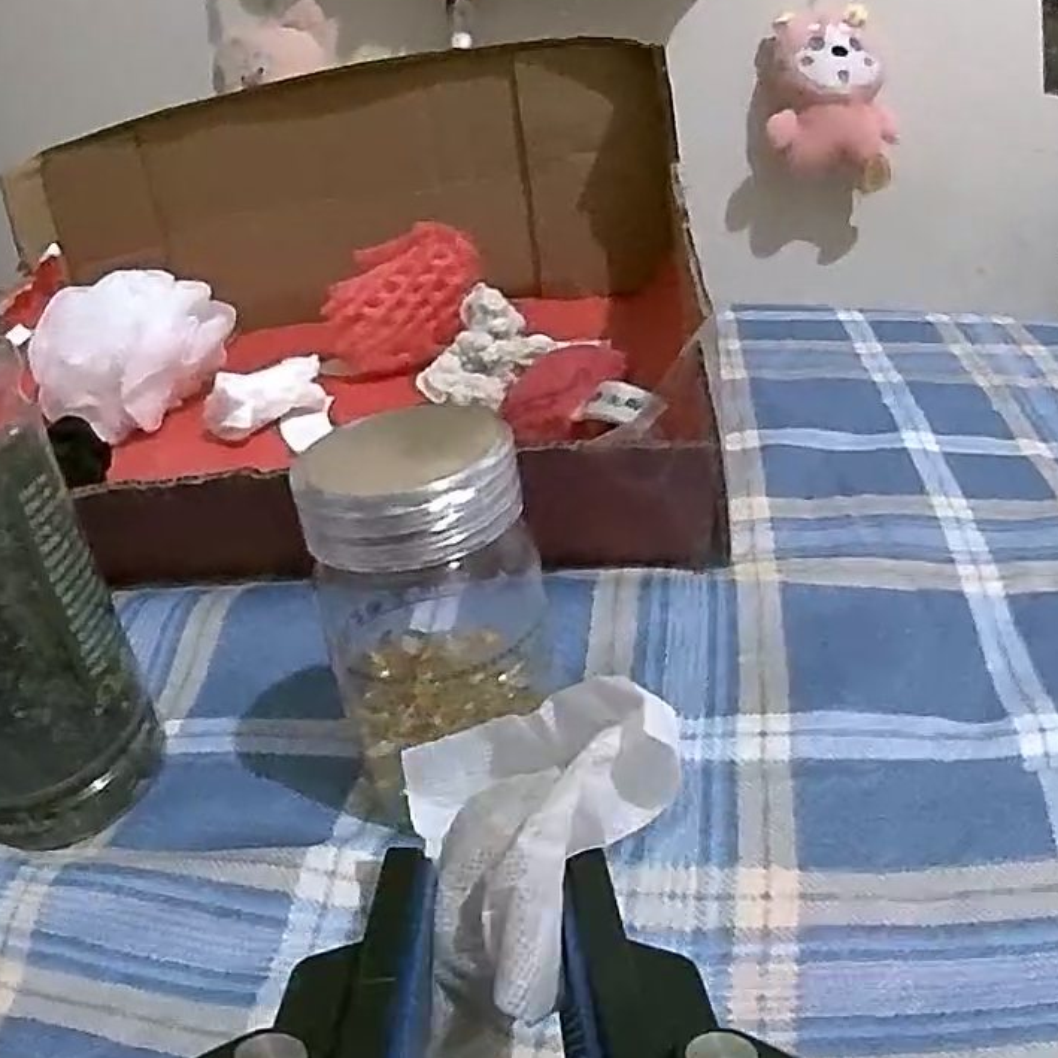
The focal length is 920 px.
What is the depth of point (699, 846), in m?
0.175
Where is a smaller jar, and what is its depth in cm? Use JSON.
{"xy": [423, 557], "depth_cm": 15.4}
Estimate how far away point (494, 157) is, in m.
0.420
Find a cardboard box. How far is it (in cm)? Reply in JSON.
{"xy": [531, 145], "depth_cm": 41.3}
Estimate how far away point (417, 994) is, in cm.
9.3
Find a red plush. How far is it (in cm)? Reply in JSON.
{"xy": [390, 314], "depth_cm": 38.5}
